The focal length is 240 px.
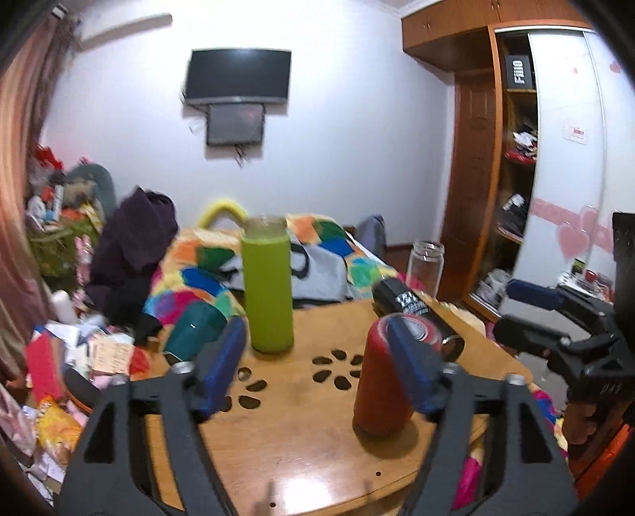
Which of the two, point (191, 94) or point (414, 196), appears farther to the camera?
point (414, 196)

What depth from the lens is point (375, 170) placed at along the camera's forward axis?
6.652 feet

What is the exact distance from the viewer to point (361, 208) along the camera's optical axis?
2125 mm

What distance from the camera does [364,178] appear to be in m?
2.020

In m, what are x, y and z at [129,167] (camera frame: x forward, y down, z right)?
(1.293, -0.648, -1.373)

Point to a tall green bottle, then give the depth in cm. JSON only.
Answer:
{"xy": [267, 285], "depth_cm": 29.1}

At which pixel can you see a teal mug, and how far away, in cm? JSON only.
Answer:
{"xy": [194, 330], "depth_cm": 27.0}

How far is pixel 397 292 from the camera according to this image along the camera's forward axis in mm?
380

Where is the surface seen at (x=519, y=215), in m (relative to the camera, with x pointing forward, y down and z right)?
(1.190, -0.272, 1.338)

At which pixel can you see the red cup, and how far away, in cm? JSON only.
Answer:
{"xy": [379, 384], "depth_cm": 16.3}

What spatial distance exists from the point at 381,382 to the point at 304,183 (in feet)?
6.003

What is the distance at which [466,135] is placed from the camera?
1.925 m

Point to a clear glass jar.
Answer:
[426, 268]

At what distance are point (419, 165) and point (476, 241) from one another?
95.8cm

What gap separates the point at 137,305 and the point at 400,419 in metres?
0.743

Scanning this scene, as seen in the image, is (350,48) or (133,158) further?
(350,48)

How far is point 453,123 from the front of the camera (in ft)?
6.683

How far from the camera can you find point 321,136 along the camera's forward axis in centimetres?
174.4

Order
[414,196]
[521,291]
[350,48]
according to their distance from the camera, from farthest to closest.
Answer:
[414,196] → [350,48] → [521,291]

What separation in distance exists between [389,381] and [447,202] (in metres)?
2.695

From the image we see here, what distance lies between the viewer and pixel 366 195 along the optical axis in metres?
2.095
